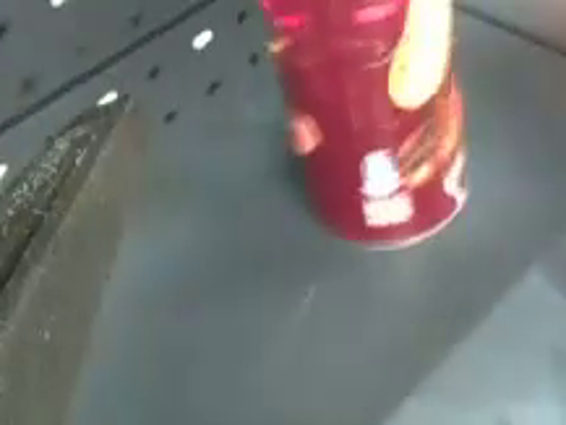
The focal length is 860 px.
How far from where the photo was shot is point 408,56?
0.28 metres

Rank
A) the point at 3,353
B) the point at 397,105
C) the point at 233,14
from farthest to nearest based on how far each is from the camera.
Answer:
the point at 233,14
the point at 397,105
the point at 3,353

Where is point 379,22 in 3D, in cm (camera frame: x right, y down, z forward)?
(3.1, -6.0, 26.6)

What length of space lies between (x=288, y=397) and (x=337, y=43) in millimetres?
118

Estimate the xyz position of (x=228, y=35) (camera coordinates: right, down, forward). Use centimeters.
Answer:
(-2.3, -8.0, 39.0)

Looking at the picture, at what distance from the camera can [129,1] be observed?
35.1 cm

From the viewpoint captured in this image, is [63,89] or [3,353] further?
[63,89]

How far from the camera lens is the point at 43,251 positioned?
0.10 meters

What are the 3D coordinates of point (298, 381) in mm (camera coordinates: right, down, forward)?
(6, 57, 296)

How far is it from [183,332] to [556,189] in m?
0.16

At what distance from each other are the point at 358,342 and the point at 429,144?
0.08 m

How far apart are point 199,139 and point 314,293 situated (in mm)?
107

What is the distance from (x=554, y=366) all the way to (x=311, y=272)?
0.319 feet

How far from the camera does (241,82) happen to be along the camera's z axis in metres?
0.40

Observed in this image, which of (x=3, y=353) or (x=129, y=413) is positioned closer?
(x=3, y=353)

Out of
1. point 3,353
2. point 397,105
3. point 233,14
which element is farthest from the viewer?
point 233,14

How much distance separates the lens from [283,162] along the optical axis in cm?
37.4

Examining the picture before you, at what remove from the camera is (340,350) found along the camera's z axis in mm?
301

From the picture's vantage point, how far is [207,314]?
323mm

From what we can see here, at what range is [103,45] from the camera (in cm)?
35.3

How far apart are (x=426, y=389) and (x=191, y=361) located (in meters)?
0.08

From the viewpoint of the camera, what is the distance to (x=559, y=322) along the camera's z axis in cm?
29.4
